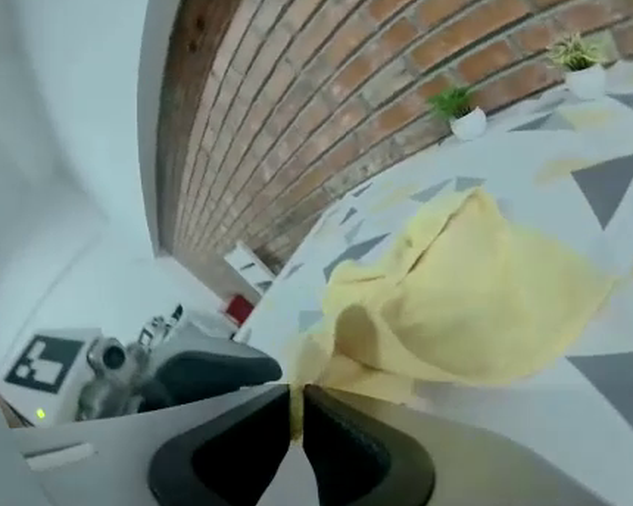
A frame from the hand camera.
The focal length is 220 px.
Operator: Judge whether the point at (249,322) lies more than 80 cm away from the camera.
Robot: no
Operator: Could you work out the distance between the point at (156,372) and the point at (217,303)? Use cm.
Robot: 243.5 cm
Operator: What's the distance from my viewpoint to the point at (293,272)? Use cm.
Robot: 46.7 cm
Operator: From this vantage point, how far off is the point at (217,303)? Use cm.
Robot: 229.6 cm
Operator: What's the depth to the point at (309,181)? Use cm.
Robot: 65.3 cm
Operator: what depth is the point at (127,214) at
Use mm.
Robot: 1431 mm
